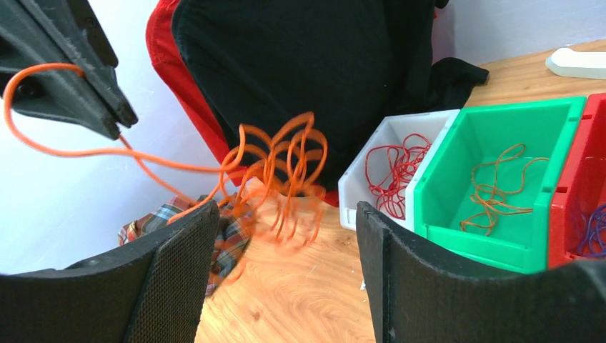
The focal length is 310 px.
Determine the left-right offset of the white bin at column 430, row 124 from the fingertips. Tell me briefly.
I'd say 187 millimetres right.
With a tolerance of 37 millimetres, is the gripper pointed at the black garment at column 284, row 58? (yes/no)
no
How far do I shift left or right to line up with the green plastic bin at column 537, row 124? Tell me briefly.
265 millimetres right, approximately.
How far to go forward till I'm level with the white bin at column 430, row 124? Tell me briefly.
Approximately 243 millimetres.
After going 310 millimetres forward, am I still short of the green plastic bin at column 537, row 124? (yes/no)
no
